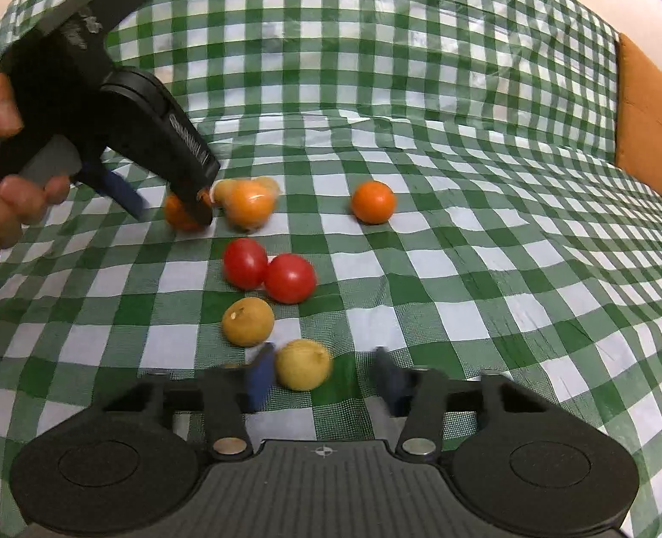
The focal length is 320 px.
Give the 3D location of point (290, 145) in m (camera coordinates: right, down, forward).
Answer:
(-0.048, -0.147, 0.359)

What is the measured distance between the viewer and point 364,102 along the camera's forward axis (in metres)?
0.477

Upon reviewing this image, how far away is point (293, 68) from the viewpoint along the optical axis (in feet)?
1.413

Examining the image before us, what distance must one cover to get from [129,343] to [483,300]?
22.3cm

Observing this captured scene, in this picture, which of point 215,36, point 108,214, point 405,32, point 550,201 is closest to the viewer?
point 108,214

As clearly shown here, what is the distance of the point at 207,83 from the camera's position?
0.420 metres

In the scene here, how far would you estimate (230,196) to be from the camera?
0.236 m

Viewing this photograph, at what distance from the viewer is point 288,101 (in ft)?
1.508

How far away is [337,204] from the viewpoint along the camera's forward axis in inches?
10.88

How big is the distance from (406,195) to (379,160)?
73 millimetres

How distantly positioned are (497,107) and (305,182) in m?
0.442

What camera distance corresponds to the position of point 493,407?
67mm

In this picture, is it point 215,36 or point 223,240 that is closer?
point 223,240

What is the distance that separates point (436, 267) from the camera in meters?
0.221

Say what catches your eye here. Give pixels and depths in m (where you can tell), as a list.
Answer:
- yellow fruit (303, 364): 0.140 m
- green-and-white checked cloth (457, 132): 0.435 m
- orange-brown panel (641, 123)

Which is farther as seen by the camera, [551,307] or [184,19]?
[184,19]

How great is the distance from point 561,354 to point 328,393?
15.1 centimetres

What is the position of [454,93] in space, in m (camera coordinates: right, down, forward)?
(0.215, -0.306, 0.472)
